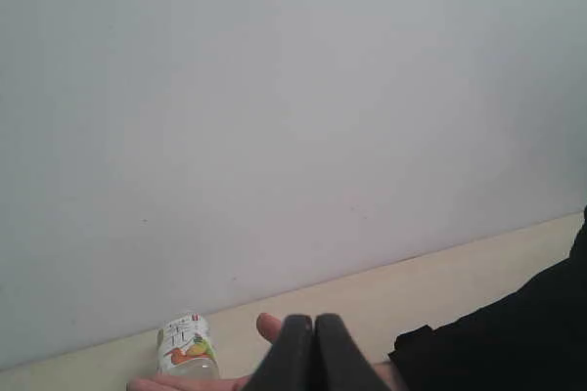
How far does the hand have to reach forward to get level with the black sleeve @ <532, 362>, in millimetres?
approximately 161 millimetres
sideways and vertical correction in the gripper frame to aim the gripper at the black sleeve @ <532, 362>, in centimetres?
right 15 centimetres / down 13 centimetres
